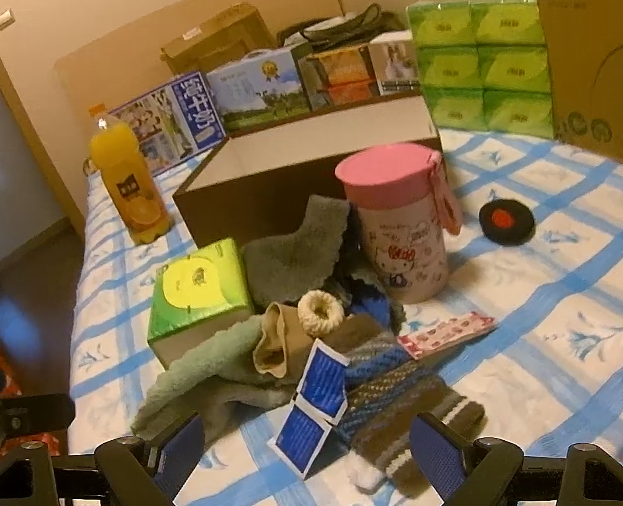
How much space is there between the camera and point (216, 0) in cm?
170.6

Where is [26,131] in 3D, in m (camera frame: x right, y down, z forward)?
(-1.270, -0.600, 1.608)

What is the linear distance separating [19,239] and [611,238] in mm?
3368

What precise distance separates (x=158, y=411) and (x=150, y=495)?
10.99 inches

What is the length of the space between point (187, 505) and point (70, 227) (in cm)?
295.2

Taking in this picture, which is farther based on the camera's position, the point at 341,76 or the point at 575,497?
the point at 341,76

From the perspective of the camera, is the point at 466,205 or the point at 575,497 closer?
the point at 575,497

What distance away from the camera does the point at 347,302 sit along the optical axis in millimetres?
404

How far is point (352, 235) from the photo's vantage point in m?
0.417

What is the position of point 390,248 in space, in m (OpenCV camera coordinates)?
(0.072, -0.005, 0.396)

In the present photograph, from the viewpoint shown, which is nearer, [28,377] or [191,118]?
[191,118]

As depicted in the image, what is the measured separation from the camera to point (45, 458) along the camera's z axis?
70 millimetres

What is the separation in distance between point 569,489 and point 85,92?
2.009 m

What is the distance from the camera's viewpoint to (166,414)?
1.049ft

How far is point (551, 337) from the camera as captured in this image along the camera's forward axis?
33.1 cm

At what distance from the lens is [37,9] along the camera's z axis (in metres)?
1.416

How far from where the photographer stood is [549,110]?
0.630 meters

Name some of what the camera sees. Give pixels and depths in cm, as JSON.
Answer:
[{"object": "striped sock", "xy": [401, 396], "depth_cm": 29.9}, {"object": "black disc", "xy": [506, 221], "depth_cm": 47.3}]
